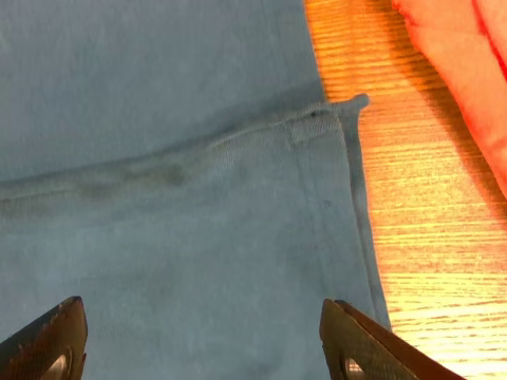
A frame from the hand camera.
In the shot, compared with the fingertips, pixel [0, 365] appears lower.
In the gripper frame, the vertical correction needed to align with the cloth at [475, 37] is 7.0 centimetres up.
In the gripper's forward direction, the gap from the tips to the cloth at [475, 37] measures 10.7 centimetres.
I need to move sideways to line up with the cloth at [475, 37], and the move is 12.6 centimetres to the right.
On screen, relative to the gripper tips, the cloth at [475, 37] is higher.
